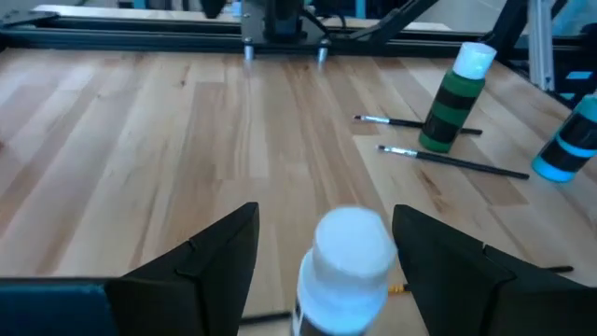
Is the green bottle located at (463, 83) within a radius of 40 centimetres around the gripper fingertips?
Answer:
Yes
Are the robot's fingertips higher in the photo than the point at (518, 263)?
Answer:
Yes
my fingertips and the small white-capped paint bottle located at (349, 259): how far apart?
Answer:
2.0 centimetres
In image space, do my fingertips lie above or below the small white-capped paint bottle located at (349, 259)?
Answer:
Above
